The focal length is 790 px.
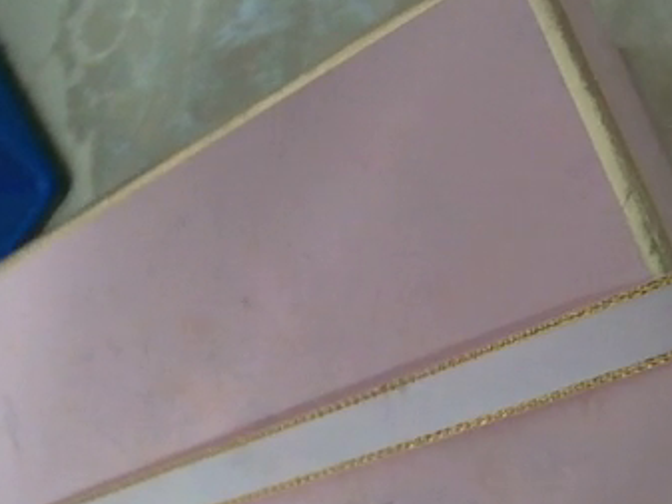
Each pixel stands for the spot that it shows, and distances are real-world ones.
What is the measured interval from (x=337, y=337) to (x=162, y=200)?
0.041m

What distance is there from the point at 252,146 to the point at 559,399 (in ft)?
0.205

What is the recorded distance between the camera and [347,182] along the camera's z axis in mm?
122

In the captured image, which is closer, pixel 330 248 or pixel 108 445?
pixel 330 248

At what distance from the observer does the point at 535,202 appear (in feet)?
0.355

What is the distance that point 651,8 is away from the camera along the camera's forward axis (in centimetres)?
16.1

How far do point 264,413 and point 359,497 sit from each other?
0.069 ft

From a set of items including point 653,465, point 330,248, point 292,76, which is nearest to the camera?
point 653,465

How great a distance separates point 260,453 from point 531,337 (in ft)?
0.168

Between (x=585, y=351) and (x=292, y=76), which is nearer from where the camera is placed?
(x=585, y=351)

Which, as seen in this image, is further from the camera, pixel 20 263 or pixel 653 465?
pixel 20 263

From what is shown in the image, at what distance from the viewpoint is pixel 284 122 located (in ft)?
0.416

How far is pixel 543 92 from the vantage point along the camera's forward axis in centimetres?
10.7

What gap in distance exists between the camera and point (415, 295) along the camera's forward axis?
11.8 cm

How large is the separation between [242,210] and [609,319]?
6.1 centimetres

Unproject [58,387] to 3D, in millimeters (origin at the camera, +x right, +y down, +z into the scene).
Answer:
(-54, 26, 154)

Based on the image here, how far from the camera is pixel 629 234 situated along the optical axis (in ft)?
0.337

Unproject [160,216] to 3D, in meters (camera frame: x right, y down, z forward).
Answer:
(-0.031, -0.006, 0.140)

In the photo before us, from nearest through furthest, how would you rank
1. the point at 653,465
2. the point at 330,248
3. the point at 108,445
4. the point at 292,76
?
the point at 653,465 → the point at 330,248 → the point at 108,445 → the point at 292,76

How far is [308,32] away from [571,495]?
0.483 feet

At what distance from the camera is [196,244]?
5.38 inches

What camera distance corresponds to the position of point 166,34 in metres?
0.248

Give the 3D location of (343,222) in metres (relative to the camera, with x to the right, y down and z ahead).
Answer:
(0.001, -0.005, 0.123)
